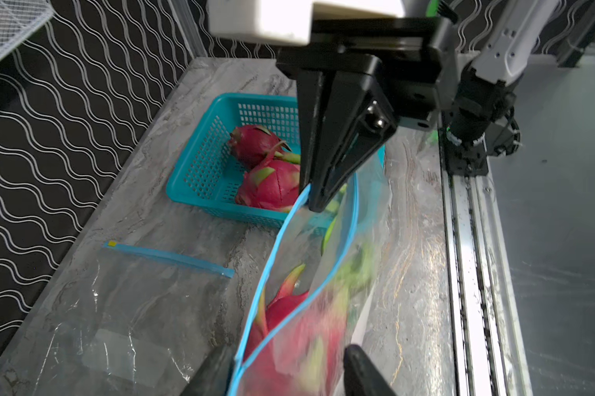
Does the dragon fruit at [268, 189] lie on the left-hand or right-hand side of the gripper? Left.
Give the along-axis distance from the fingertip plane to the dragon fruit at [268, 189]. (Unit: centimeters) 35.1 cm.
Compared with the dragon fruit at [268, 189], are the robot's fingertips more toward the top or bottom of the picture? Bottom.
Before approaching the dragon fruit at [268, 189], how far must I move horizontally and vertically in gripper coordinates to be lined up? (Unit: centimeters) Left 3.7 cm, down 7.8 cm.
